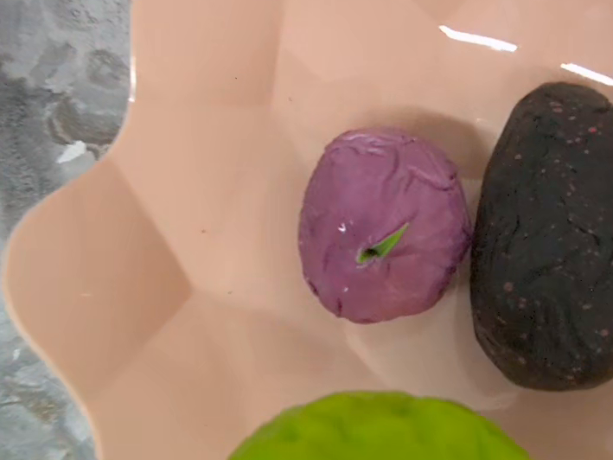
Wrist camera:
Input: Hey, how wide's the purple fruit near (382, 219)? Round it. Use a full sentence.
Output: The real width of the purple fruit near (382, 219) is roughly 5 centimeters.
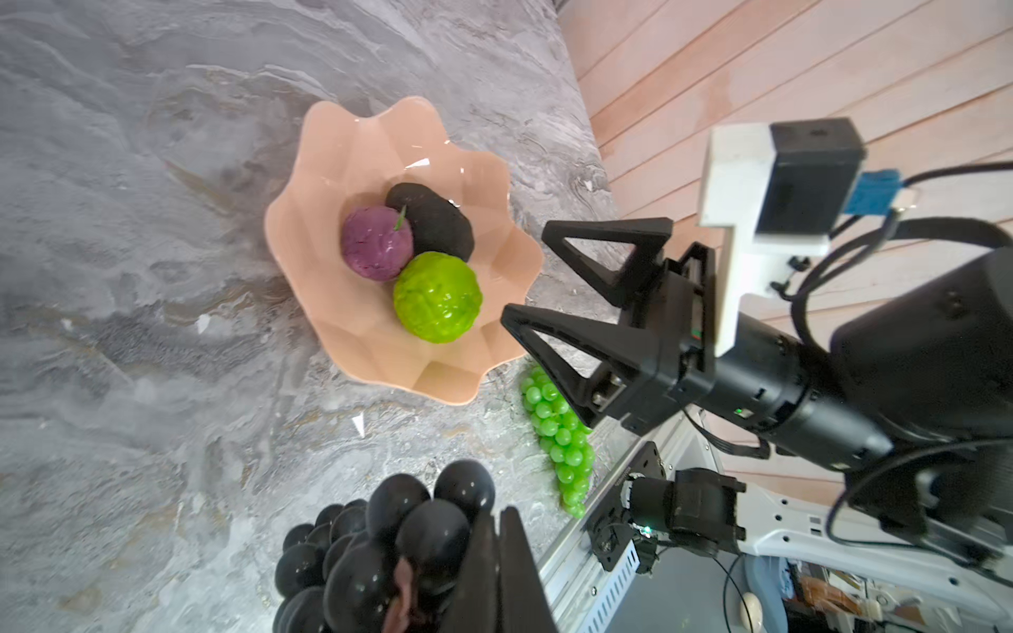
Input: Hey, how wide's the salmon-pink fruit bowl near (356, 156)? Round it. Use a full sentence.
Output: The real width of the salmon-pink fruit bowl near (356, 156) is roughly 24 centimeters.
